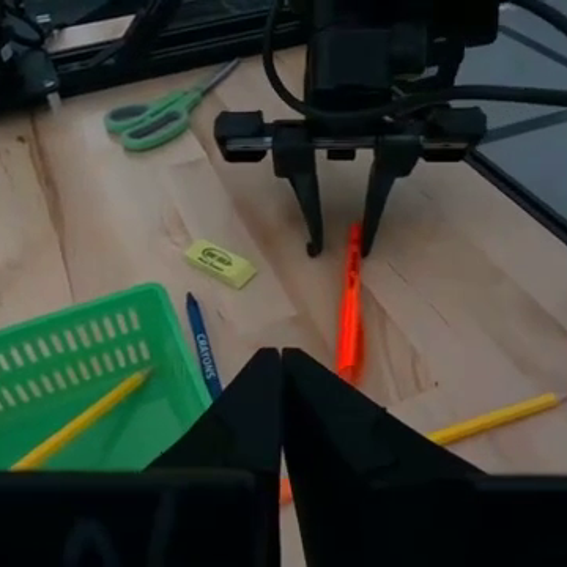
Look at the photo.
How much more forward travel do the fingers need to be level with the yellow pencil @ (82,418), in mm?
125 millimeters

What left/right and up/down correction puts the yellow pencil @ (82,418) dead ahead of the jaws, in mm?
91 millimeters to the left, 96 millimeters down

